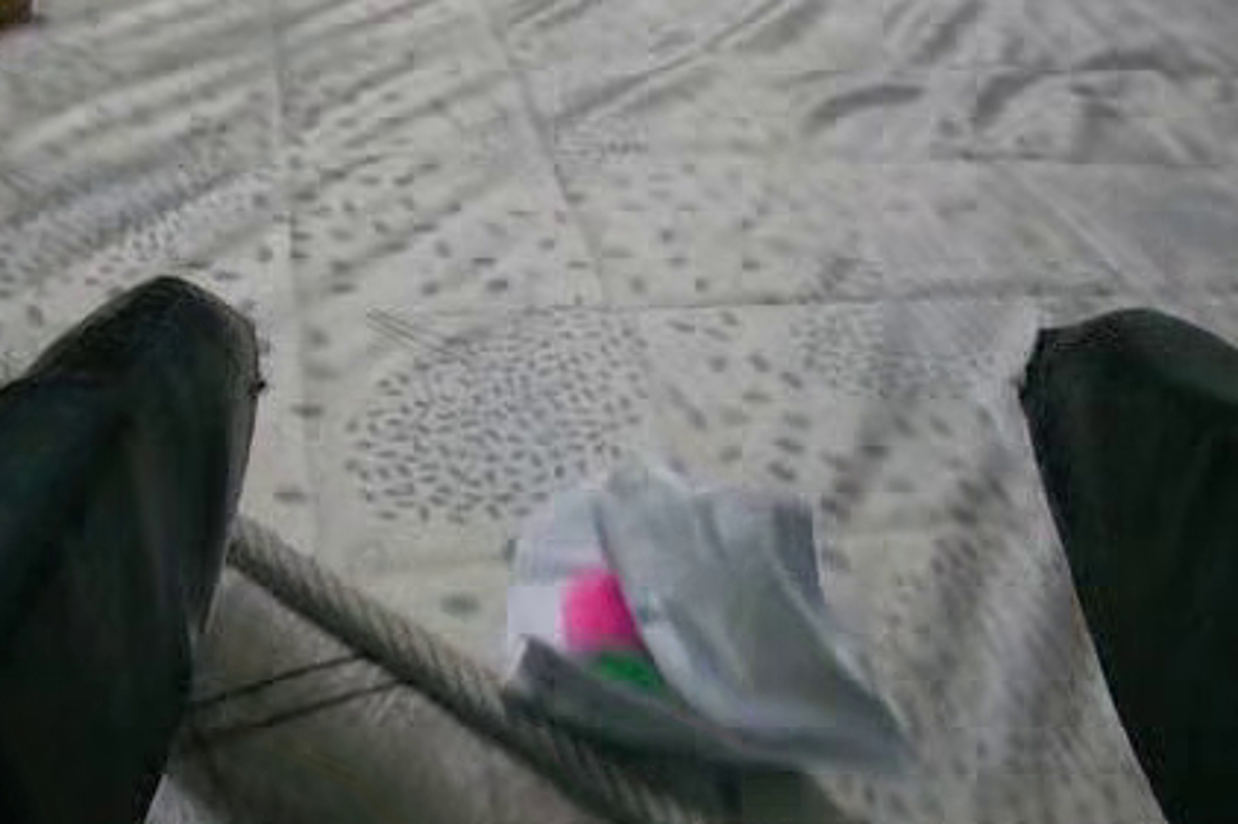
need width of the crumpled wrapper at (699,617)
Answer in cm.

That'd be about 5.5 cm.

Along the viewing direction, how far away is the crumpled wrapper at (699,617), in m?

Depth: 0.246 m.

